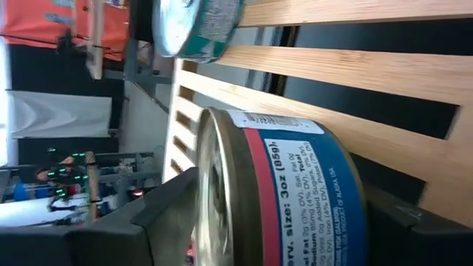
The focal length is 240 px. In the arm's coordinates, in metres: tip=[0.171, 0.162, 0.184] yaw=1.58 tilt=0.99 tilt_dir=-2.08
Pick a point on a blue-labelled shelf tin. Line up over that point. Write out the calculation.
Blue-labelled shelf tin: pixel (310, 193)
Spot straight below the gripper: (260, 176)
Error right in the image: about 0.040 m
Error up in the image: about -0.001 m
Image right, in the arm's axes = (cos(yaw), sin(yaw)) = (cos(1.58), sin(1.58)) = (-0.009, 1.000)
Image up, in the arm's axes = (-sin(yaw), cos(yaw)) = (-1.000, -0.009)
Move = error right * image right + error up * image up = 0.040 * (-0.009, 1.000) + (-0.001) * (-1.000, -0.009) = (0.001, 0.040) m
New position = tip + move = (0.171, 0.162) + (0.001, 0.040) = (0.172, 0.202) m
Distance to move = sqrt(0.001^2 + 0.040^2) = 0.040 m
Lined up already (within 0.02 m)? 0.040 >= 0.02, so no
